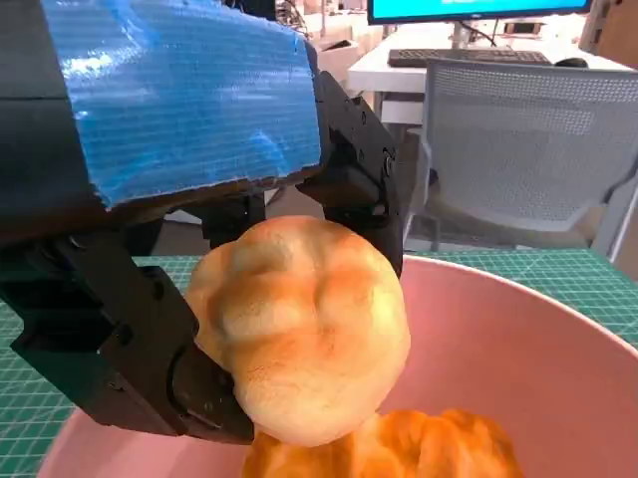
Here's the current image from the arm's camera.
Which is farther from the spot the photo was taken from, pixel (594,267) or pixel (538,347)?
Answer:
pixel (594,267)
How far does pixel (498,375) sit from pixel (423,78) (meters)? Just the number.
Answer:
0.965
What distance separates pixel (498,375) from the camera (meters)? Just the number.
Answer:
0.179
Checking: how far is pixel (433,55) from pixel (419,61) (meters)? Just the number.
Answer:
0.077
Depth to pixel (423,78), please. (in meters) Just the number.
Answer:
0.995
